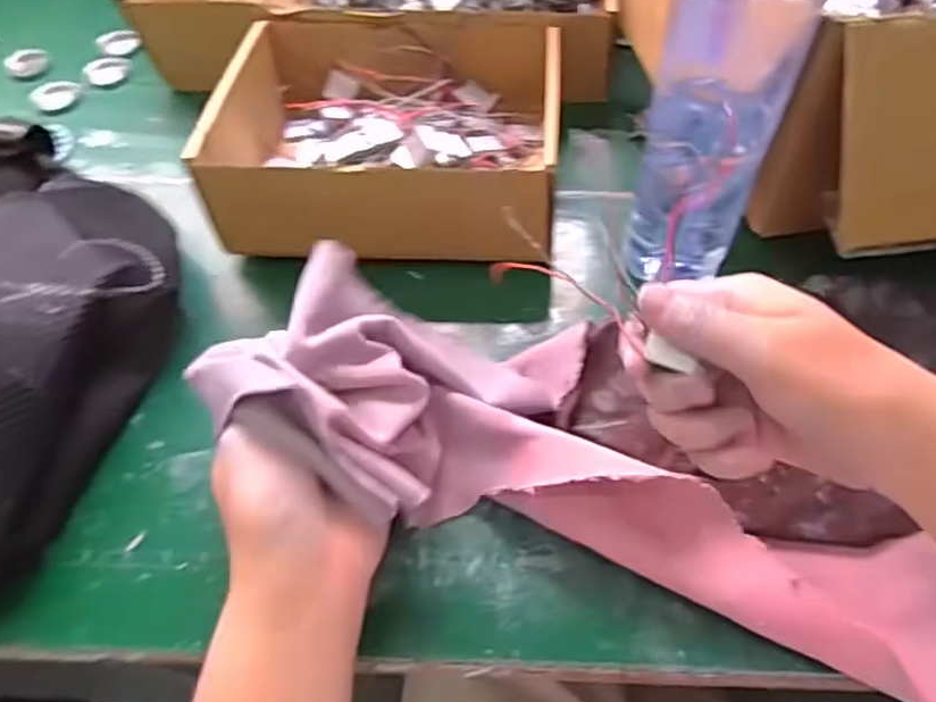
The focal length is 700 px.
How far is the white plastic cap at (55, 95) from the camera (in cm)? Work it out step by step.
Opposite edges: (31, 101), (80, 87)
True span ≈ 4.0 cm
Apparent span = √((80 - 31)² + (101 - 87)²) = 51 px
Distance = focal length · true span / apparent span = 700 · 4.0 / 51 = 54.9 cm
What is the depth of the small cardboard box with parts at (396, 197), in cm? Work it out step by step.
Opposite edges: (182, 152), (558, 159)
True span ≈ 24.7 cm
Apparent span = √((558 - 182)² + (159 - 152)²) = 376 px
Distance = focal length · true span / apparent span = 700 · 24.7 / 376 = 46.0 cm
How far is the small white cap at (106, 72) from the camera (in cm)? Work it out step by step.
Opposite edges: (82, 72), (129, 72)
True span ≈ 3.8 cm
Apparent span = 129 - 82 = 47 px
Distance = focal length · true span / apparent span = 700 · 3.8 / 47 = 56.6 cm
